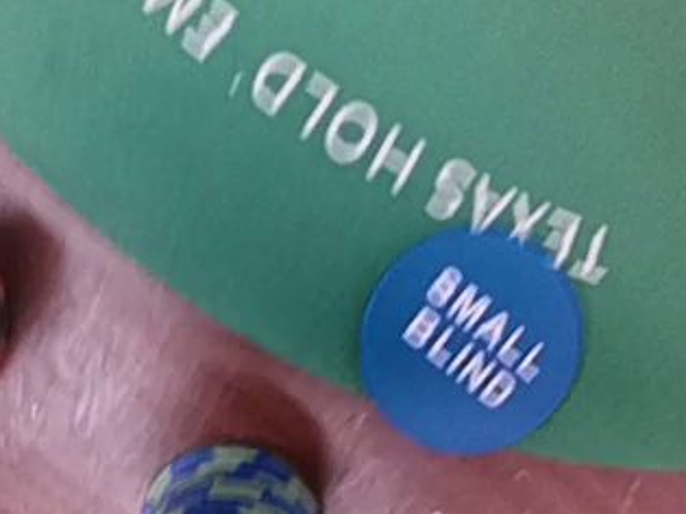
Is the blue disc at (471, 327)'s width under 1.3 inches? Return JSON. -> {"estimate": false}
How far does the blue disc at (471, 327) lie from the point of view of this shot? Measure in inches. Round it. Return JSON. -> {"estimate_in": 6}
